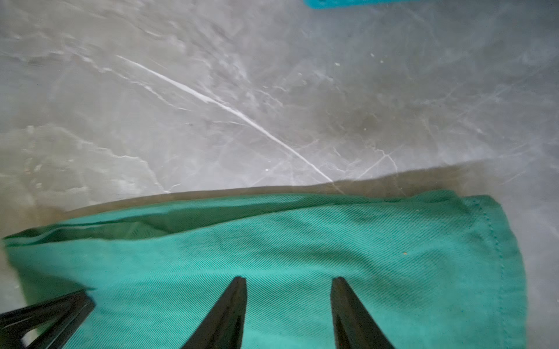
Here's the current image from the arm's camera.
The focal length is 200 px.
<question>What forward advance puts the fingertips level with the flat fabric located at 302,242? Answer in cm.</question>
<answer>7.0 cm.</answer>
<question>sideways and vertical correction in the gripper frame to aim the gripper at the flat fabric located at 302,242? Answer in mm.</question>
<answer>17 mm to the right / 41 mm down.</answer>
